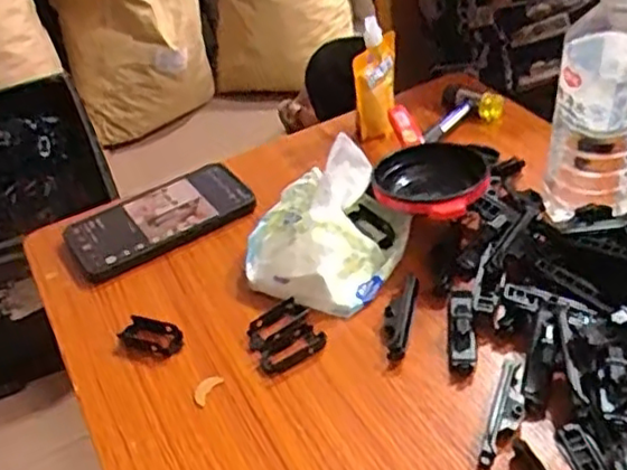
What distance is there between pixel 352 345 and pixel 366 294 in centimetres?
5.4

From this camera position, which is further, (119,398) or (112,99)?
(112,99)

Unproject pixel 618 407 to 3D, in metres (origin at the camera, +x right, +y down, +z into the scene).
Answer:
(0.182, 0.103, 0.427)

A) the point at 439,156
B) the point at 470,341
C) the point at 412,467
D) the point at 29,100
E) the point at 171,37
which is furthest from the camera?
the point at 171,37

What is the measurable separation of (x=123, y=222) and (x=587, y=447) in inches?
16.65

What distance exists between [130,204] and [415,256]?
0.899ft

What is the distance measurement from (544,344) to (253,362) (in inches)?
7.98

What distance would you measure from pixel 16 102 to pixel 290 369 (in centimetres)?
139.5

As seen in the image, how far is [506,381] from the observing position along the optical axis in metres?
0.471

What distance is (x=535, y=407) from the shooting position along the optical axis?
1.511ft

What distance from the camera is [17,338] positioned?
1351 mm

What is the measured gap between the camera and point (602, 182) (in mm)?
552

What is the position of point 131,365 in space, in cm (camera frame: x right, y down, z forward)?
(-13.4, 9.6, 53.4)

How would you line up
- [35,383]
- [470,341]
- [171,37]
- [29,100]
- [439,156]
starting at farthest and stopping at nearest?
[171,37], [29,100], [35,383], [439,156], [470,341]

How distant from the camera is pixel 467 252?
0.573 meters

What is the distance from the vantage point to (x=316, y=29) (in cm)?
199.4

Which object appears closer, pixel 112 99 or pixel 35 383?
pixel 35 383

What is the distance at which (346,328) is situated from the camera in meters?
0.535

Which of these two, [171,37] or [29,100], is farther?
[171,37]

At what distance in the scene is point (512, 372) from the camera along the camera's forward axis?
47.9cm

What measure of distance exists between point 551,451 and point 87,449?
0.999 metres

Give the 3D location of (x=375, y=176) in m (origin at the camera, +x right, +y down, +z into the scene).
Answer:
(0.052, -0.049, 0.600)

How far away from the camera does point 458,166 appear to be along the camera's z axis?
0.634m
